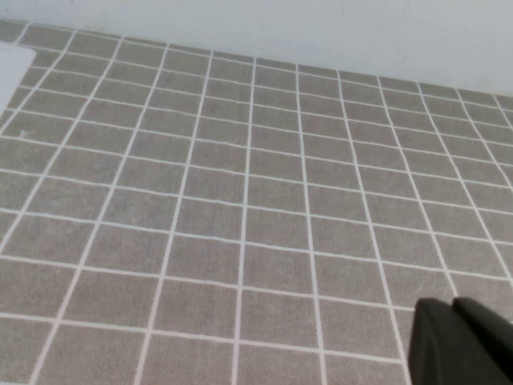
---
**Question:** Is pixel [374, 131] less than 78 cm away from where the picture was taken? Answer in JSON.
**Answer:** {"value": true}

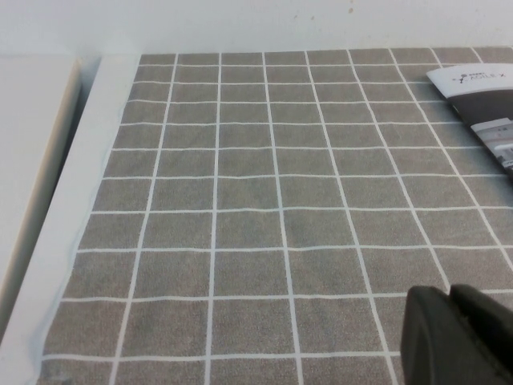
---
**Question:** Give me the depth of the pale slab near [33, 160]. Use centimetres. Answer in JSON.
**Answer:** {"value_cm": 43.0}

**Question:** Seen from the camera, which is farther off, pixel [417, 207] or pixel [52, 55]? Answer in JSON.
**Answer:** {"value": "pixel [52, 55]"}

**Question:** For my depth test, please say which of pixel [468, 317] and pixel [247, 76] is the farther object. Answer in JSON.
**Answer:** {"value": "pixel [247, 76]"}

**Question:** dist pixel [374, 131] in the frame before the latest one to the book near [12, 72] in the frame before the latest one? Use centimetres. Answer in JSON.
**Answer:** {"value_cm": 35.0}

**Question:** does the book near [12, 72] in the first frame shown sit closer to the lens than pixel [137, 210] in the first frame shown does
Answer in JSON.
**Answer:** {"value": false}

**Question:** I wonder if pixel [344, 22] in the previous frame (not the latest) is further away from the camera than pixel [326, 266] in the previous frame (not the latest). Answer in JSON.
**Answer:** {"value": true}

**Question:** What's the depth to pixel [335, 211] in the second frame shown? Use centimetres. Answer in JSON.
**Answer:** {"value_cm": 38.5}

